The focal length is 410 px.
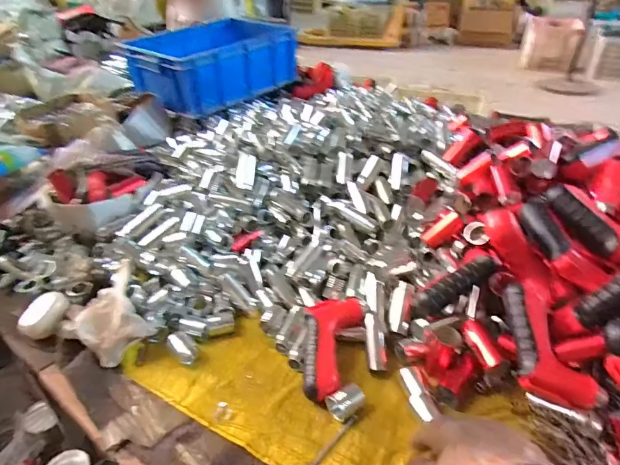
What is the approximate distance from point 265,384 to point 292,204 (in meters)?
0.31

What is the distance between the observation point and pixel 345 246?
0.62 m

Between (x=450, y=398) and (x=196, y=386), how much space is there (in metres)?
0.29

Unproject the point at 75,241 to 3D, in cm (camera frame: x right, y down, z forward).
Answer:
(-37.5, 1.5, 65.5)

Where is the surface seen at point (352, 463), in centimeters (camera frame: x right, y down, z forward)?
(4.2, 23.0, 41.0)

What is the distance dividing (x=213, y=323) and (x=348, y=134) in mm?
425

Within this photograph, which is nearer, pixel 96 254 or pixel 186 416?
pixel 186 416

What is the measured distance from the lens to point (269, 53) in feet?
3.55

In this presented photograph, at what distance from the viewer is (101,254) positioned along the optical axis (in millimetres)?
629

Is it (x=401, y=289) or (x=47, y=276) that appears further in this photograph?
(x=47, y=276)

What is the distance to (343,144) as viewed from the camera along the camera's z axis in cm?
75.6

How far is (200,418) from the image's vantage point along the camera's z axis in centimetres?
45.5

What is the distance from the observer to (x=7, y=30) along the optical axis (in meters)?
1.48

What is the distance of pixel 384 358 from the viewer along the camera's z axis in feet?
1.64

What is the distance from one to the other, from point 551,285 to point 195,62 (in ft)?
2.74

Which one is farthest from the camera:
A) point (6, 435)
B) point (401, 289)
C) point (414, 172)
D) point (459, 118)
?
point (6, 435)

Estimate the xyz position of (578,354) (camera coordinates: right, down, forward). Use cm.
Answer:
(29.1, 13.2, 44.5)

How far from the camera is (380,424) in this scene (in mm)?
449

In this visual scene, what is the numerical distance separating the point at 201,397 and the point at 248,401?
5.4 cm

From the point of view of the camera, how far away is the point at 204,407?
0.46 metres

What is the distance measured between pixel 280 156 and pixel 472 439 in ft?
1.83

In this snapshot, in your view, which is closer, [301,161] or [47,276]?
[47,276]

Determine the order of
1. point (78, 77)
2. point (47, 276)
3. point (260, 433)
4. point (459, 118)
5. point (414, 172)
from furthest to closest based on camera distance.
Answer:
point (78, 77) → point (459, 118) → point (414, 172) → point (47, 276) → point (260, 433)
